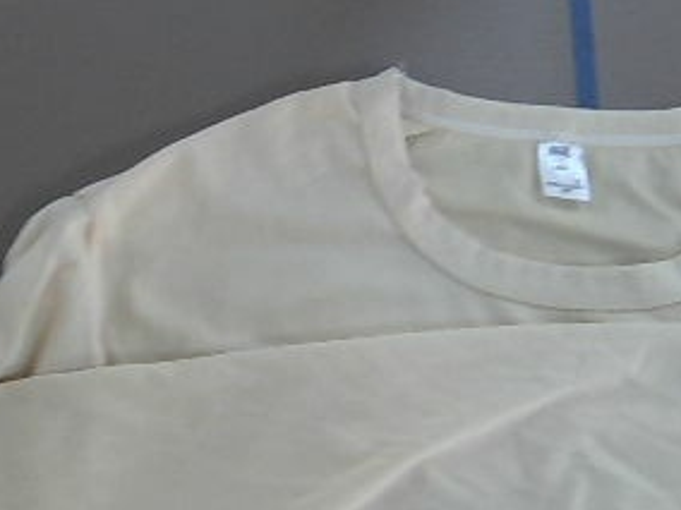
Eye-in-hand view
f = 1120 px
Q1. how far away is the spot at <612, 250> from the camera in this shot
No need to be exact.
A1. 0.46 metres

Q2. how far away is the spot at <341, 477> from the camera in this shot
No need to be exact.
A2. 0.41 metres

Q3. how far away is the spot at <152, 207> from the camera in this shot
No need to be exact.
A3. 0.41 metres

